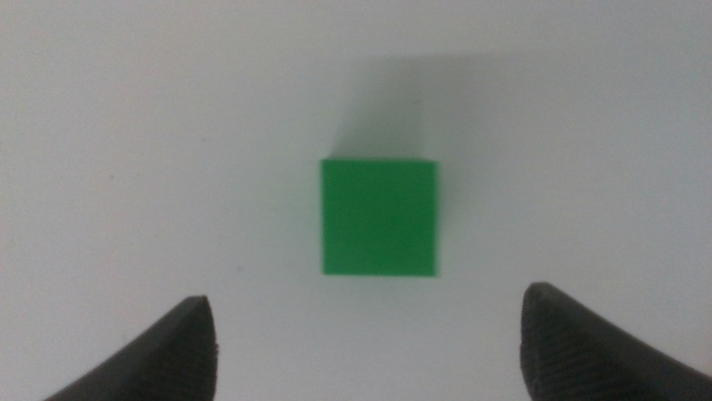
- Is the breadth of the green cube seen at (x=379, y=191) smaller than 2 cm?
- no
